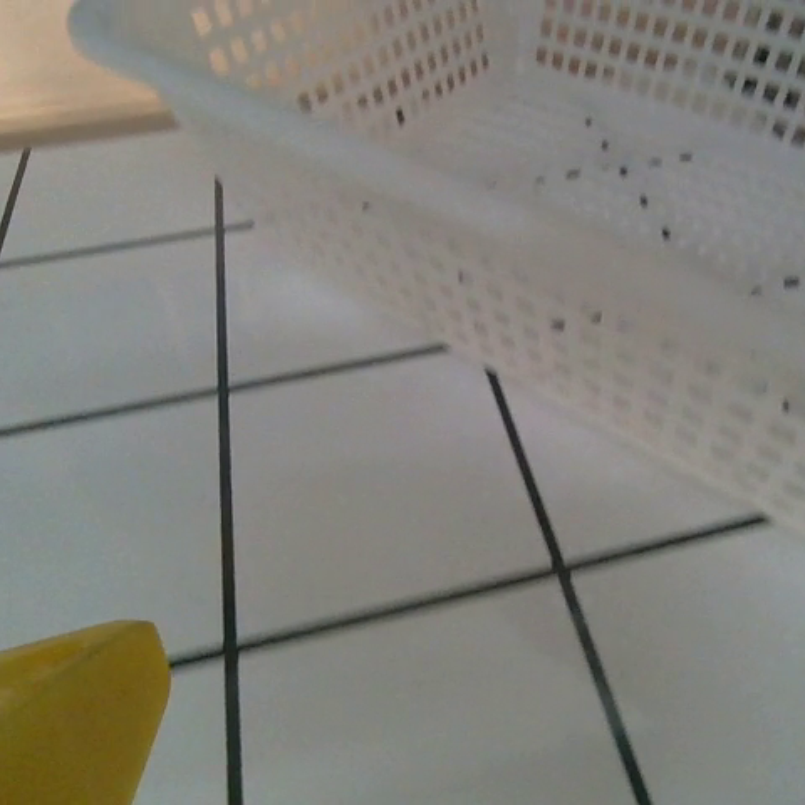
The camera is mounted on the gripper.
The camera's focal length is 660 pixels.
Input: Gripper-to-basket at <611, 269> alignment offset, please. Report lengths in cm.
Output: Right: 2.5 centimetres and up: 3.8 centimetres.
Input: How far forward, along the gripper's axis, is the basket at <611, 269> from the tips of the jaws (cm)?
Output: Approx. 6.6 centimetres.
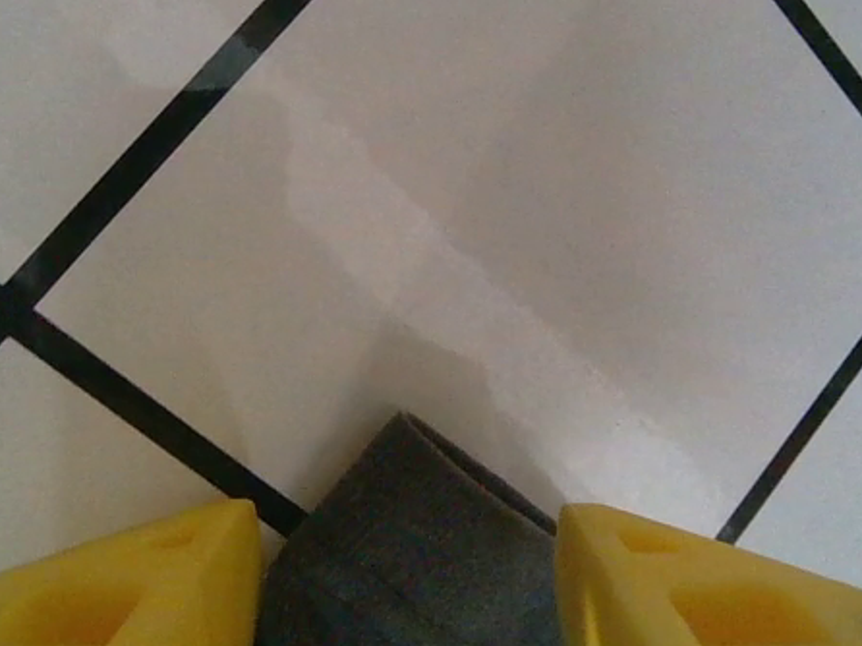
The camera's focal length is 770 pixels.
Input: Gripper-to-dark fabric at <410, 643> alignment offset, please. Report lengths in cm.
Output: Right: 0.0 centimetres and down: 1.4 centimetres.
